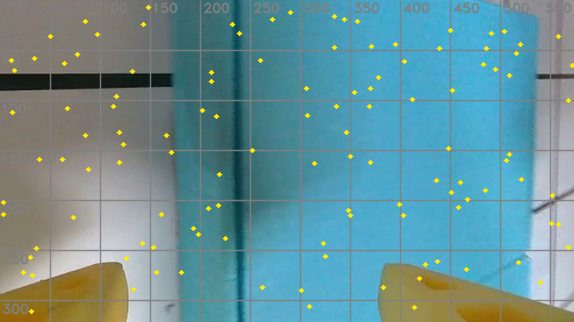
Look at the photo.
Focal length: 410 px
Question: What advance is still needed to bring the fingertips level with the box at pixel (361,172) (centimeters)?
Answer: Estimated 4cm.

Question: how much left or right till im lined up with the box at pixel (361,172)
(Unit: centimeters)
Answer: 4cm to the right, more or less.

